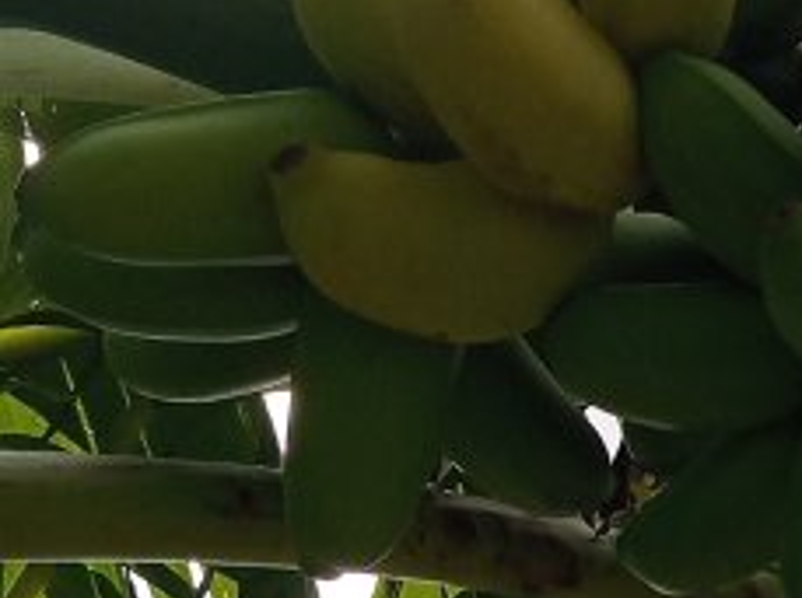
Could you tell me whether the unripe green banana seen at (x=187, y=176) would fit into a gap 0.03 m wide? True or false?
false
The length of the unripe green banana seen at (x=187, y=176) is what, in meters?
0.111 m
